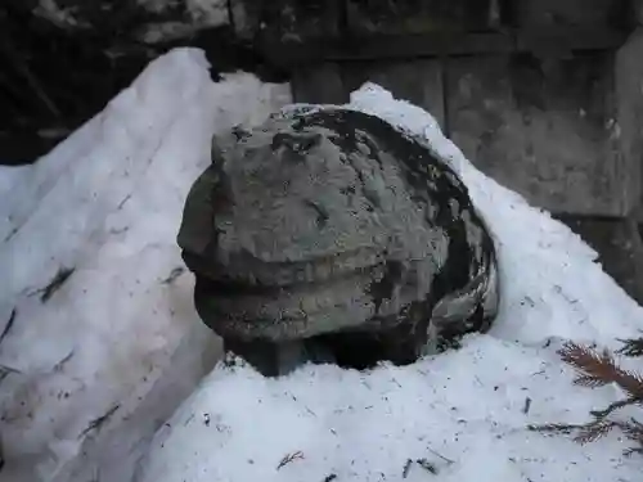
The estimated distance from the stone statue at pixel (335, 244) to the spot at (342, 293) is 0.08 meters.
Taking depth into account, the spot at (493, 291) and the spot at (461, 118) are 0.56 meters apart.
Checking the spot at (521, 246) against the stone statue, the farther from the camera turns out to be the spot at (521, 246).
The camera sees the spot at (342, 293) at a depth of 2.19 meters.
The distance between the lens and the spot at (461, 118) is 2.91 meters.
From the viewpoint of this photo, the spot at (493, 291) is 2.45 meters away.
